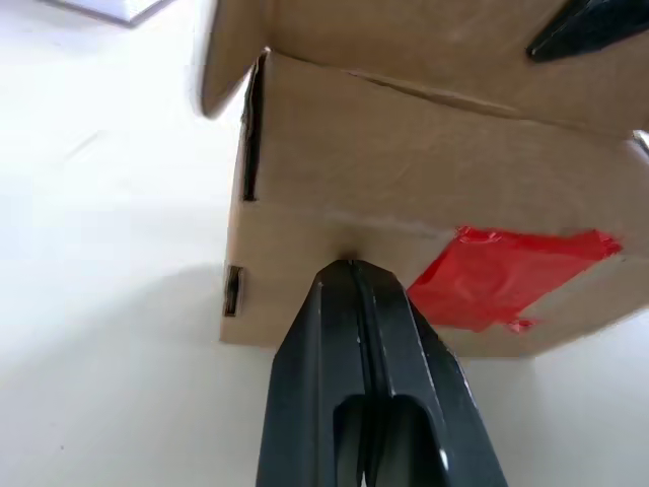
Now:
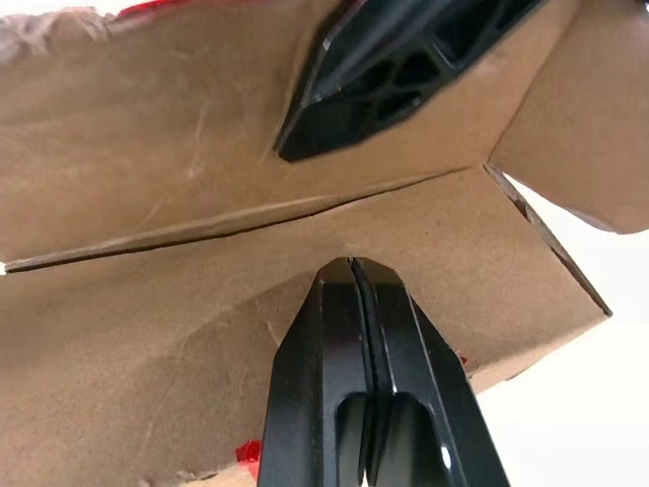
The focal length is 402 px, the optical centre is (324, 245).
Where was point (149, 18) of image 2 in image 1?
out of view
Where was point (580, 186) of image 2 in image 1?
out of view
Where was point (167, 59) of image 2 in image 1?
out of view
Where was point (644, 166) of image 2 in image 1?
out of view
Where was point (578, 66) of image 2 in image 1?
out of view
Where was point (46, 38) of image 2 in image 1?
out of view
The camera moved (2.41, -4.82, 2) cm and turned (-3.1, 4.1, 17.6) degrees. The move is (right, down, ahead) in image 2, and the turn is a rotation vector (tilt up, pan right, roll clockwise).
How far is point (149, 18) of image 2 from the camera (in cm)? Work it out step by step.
Match in image 1: out of view, so can't triangulate
Estimated depth ~ 6.5 cm
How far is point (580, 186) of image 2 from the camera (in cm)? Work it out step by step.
Match in image 1: out of view, so can't triangulate
Estimated depth ~ 12.4 cm
